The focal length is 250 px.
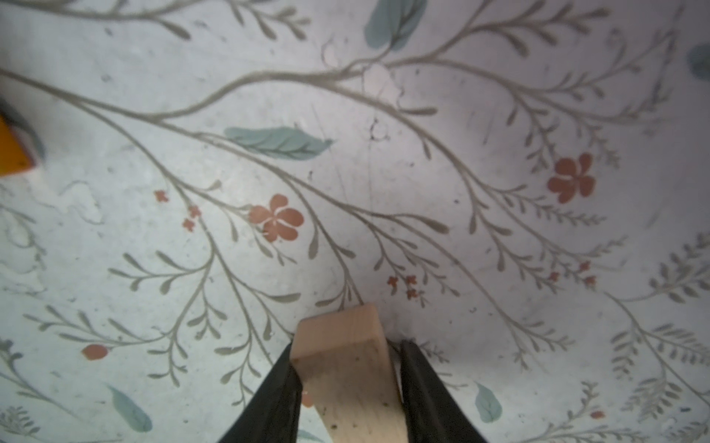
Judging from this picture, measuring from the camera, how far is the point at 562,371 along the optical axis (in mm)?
102

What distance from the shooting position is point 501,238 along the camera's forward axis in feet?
0.26

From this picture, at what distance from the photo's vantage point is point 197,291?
0.09 meters

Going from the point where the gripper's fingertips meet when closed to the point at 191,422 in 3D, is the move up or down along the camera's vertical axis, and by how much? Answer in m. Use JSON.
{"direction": "down", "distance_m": 0.037}

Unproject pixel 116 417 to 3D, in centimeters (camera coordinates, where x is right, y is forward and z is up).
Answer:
(-10.5, 11.0, -8.4)

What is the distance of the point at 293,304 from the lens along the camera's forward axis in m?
0.09

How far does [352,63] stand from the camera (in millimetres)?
62

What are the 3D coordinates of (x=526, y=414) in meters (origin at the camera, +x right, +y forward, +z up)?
(0.078, 0.111, -0.083)

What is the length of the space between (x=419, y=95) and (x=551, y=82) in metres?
0.03

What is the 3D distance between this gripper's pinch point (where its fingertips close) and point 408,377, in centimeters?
2.3

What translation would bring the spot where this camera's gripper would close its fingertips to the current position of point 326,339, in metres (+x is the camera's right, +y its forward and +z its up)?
(-0.007, -0.015, 0.014)

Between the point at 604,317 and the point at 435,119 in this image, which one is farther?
the point at 604,317

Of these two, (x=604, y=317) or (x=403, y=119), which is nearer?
(x=403, y=119)

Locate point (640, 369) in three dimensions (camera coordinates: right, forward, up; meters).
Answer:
(0.118, 0.101, -0.059)

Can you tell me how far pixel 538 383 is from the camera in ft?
0.34

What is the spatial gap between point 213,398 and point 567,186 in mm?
151

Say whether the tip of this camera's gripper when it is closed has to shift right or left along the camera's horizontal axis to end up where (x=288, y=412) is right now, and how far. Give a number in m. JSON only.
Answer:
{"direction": "left", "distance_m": 0.019}

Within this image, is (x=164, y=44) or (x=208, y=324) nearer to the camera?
(x=164, y=44)

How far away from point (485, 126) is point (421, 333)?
0.231 feet

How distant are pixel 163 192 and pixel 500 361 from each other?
0.435ft

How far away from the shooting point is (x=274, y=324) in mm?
91

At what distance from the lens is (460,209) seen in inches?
2.99

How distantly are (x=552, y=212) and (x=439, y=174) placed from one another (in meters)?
0.04

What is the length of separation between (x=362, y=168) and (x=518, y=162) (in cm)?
4.5

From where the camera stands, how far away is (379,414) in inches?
3.36
